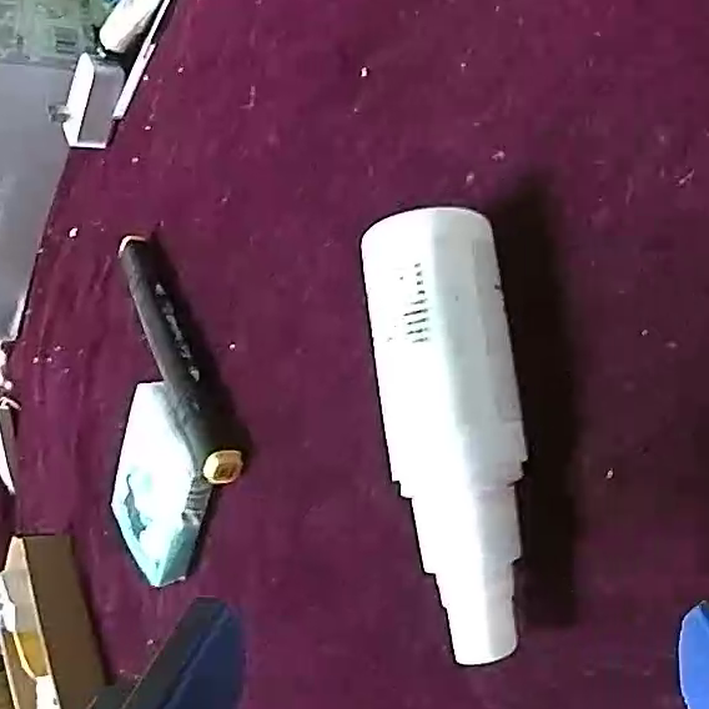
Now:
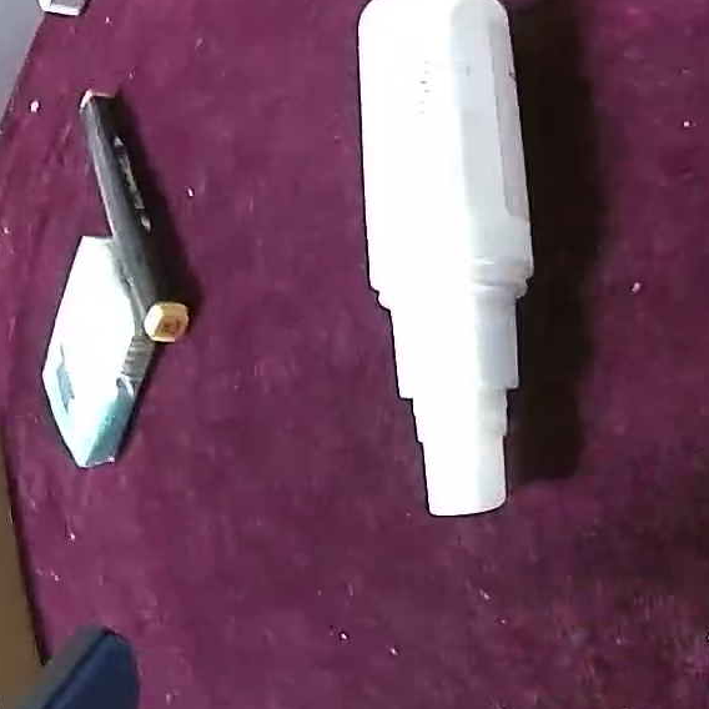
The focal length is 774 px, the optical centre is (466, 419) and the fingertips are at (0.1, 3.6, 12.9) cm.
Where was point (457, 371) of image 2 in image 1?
[466, 557]
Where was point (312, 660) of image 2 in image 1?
out of view
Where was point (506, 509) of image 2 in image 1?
[523, 651]
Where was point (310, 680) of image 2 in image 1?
out of view
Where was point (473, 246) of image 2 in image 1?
[469, 456]
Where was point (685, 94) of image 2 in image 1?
[641, 302]
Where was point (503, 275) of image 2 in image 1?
[498, 475]
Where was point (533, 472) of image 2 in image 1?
[543, 621]
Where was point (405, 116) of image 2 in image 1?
[406, 349]
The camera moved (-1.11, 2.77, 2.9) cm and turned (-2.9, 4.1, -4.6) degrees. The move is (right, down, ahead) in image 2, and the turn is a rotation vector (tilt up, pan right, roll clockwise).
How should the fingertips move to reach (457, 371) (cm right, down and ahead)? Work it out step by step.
Same point in image 1: (466, 557)
Lens distortion: small
Corrected for the turn = (466, 557) rotated by (2.9, -4.1, 4.6) degrees = (401, 515)
Parallax in y = 515 - 371 = 144 px
Pixels from centre = 515 - 419 = 96 px
Depth = (focal length · move down - pixels from centre · move ahead) / parallax = (774 · 2.77 - 96 · 2.9) / 144 = (2143.98 - 278.4) / 144 = 1865.58 / 144 = 13.0 cm
Right of the camera = (x - centre x) · depth / focal length = (457 - 466) · 13.0 / 774 = -0.2 cm
Down from the camera = (y - centre y) · depth / focal length = (371 - 419) · 13.0 / 774 = -0.8 cm
From the fingertips = (right, down, depth) - fingertips = (-0.2, -0.8, 13.0) - (0.1, 3.6, 12.9) = (-0.3, -4.4, 0.1) cm
Between the fingers? no
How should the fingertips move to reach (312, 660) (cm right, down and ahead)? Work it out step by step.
Same point in image 1: out of view, so can't triangulate
Depth by eye ≈ 19.6 cm
Right of the camera ≈ -4.1 cm
Down from the camera ≈ 6.4 cm
From the fingertips = (right, down, depth) - fingertips = (-4.1, 6.4, 19.6) - (0.1, 3.6, 12.9) = (-4.2, 2.8, 6.7) cm
Between the fingers? no
